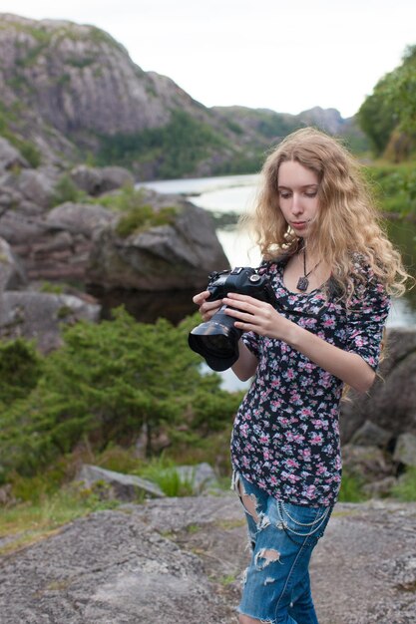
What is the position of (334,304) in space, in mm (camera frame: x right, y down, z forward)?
(393, -23, 2217)

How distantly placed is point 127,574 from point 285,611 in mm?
1468

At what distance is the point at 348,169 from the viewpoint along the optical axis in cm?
237

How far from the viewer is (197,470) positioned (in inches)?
260

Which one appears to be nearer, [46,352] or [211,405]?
[211,405]

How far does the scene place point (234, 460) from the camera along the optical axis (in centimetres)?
244

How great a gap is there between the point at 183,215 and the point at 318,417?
81.2ft

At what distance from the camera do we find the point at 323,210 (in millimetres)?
2350

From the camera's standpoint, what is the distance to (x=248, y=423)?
236cm

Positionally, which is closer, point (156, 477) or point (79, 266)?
point (156, 477)

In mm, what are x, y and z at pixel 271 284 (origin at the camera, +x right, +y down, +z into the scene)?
(216, -93, 2412)

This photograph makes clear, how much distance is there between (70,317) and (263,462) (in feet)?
44.2

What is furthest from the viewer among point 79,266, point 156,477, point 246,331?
point 79,266

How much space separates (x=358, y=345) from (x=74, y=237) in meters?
33.1

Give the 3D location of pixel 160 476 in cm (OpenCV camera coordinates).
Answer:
(-38, 130, 562)

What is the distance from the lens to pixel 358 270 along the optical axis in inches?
87.2

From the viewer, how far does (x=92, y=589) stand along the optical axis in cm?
343

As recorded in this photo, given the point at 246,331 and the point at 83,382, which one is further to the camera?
the point at 83,382

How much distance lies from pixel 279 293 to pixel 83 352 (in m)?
6.33

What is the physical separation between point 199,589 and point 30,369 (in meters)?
6.28

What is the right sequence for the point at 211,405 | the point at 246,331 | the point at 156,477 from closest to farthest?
the point at 246,331, the point at 156,477, the point at 211,405

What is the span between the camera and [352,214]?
2318 mm

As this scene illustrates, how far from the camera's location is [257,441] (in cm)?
232
